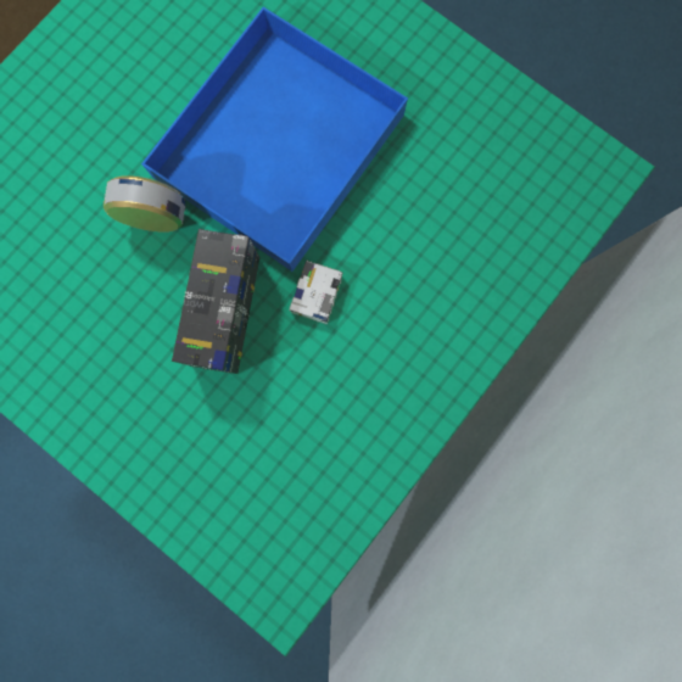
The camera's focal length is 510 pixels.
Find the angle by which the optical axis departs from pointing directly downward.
~7 deg
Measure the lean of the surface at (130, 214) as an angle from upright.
~0 deg
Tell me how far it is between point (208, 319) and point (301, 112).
~301 millimeters
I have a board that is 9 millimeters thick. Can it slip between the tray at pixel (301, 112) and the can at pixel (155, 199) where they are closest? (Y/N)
N
